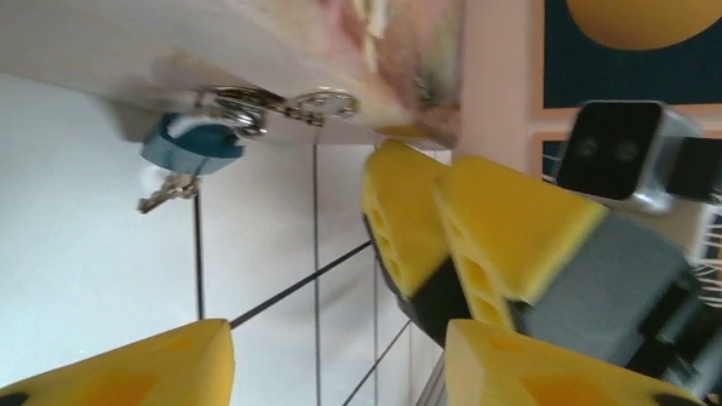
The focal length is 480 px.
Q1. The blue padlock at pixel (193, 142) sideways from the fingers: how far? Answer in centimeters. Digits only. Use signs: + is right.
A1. -4.3

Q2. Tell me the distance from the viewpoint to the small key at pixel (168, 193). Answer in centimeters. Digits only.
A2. 16.8

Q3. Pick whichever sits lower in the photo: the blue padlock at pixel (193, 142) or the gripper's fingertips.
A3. the gripper's fingertips

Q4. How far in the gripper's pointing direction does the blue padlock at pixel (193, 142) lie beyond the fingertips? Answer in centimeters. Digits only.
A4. 6.2

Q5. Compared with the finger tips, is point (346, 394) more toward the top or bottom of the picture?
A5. bottom

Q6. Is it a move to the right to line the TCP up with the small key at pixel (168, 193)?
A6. no

